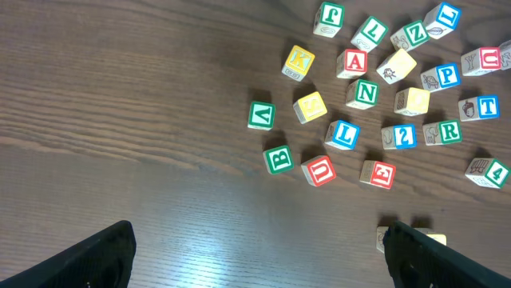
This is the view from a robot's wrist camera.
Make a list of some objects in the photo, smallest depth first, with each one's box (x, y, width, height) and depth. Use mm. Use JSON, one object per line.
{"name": "wooden alphabet block", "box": [263, 146, 31, 28], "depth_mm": 321}
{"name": "wooden alphabet block", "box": [248, 102, 27, 28], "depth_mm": 322}
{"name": "wooden alphabet block", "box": [301, 156, 35, 31], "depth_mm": 324}
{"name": "wooden alphabet block", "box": [293, 92, 34, 32], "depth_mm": 328}
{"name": "wooden alphabet block", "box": [282, 46, 33, 36], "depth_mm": 329}
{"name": "wooden alphabet block", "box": [325, 120, 35, 30], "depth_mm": 329}
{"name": "wooden alphabet block", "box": [360, 161, 36, 28], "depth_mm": 330}
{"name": "wooden alphabet block", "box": [346, 79, 33, 31], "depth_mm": 333}
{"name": "wooden alphabet block", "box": [336, 49, 31, 30], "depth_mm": 335}
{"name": "wooden alphabet block", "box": [313, 2, 31, 36], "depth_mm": 335}
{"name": "wooden alphabet block", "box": [381, 124, 37, 26], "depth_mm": 335}
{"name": "wooden alphabet block", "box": [394, 87, 36, 29], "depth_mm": 338}
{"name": "wooden alphabet block", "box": [351, 16, 37, 37], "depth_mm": 338}
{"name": "wooden alphabet block", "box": [377, 49, 40, 35], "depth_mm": 339}
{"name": "wooden alphabet block", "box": [422, 119, 40, 27], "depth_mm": 340}
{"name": "wooden alphabet block", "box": [390, 20, 40, 32], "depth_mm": 343}
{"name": "wooden alphabet block", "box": [465, 158, 44, 31], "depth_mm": 344}
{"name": "wooden alphabet block", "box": [458, 95, 42, 27], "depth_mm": 345}
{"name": "wooden alphabet block", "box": [423, 2, 38, 37], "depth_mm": 347}
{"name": "wooden alphabet block", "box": [461, 47, 40, 29], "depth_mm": 349}

